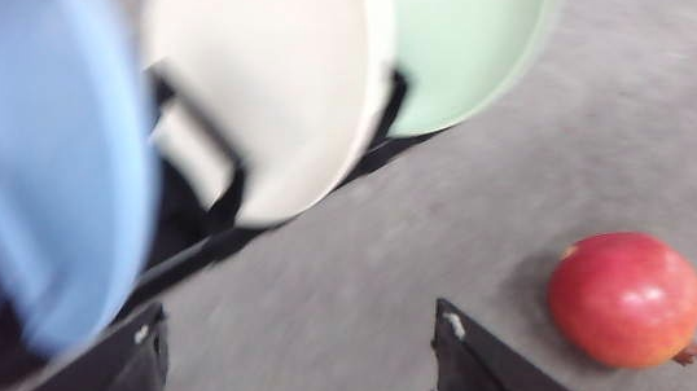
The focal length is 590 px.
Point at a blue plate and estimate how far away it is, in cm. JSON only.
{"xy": [44, 117], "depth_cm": 31.8}
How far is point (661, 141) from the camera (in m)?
0.523
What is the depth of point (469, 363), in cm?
10.1
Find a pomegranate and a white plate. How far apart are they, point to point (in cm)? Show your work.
Pomegranate: pixel (623, 291), depth: about 33.1 cm
White plate: pixel (268, 16), depth: about 37.8 cm
Difference in the image plane: about 26.2 cm
Depth difference = 37.8 - 33.1 = 4.7 cm
Total distance = sqrt(difference in the image plane^2 + depth difference^2) = sqrt(26.2^2 + 4.7^2) = 26.6 cm
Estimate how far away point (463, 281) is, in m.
0.402
